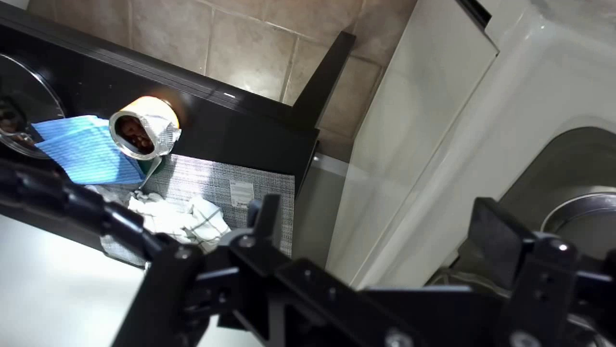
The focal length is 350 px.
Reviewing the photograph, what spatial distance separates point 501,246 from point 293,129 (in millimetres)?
460

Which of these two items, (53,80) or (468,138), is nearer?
(468,138)

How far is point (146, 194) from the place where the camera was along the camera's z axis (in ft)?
2.30

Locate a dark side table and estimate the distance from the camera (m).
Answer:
[226, 129], 0.595 m

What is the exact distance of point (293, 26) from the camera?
3.915 feet

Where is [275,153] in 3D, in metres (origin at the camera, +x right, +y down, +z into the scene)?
(-0.058, -0.036, 0.595)

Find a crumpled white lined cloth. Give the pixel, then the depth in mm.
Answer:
(202, 221), 668 mm

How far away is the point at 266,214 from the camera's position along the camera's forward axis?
139 millimetres

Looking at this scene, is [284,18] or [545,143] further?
[284,18]

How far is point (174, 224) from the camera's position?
0.69 meters

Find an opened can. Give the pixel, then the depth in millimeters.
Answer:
(145, 126), 565 millimeters

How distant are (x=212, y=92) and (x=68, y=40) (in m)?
0.26

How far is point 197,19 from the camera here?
48.74 inches

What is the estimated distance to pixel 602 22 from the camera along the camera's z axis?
27.2cm

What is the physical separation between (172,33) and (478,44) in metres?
1.21

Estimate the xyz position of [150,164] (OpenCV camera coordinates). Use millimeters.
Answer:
(-300, -21, 664)

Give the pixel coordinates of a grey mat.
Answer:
(274, 187)

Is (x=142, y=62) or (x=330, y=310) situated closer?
(x=330, y=310)

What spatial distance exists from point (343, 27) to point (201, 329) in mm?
1188

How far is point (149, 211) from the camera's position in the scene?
2.271ft

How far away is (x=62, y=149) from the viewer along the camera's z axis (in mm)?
655
